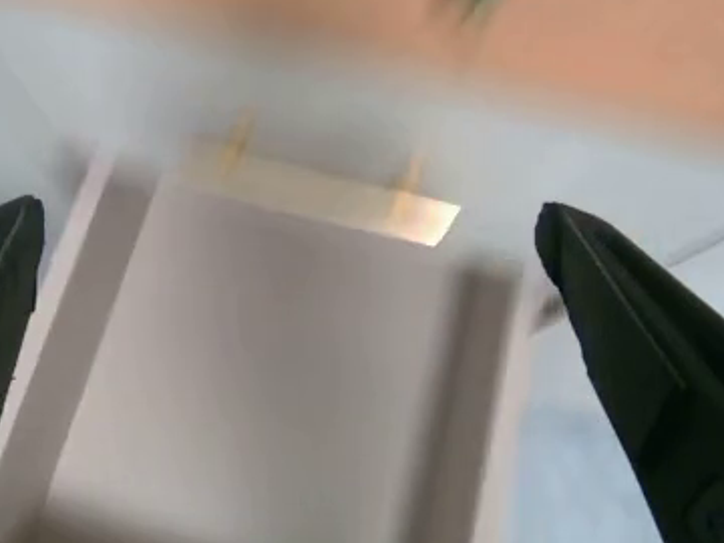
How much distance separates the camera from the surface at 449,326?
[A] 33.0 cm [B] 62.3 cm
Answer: B
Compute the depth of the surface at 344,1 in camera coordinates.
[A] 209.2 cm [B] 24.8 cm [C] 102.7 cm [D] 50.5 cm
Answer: B
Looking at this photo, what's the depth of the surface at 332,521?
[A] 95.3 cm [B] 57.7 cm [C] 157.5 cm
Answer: B
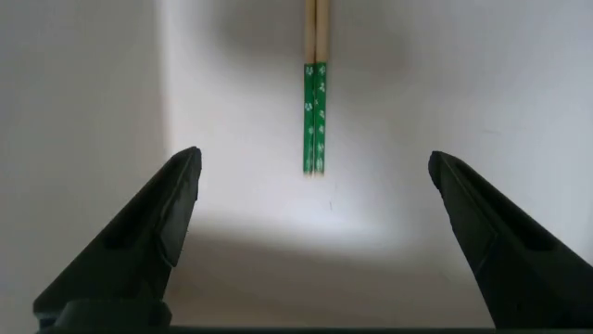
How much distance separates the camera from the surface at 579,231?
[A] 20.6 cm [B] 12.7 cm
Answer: A
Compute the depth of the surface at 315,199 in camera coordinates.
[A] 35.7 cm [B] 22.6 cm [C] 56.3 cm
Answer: B
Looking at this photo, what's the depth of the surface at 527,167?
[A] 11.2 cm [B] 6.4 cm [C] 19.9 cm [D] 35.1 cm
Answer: C
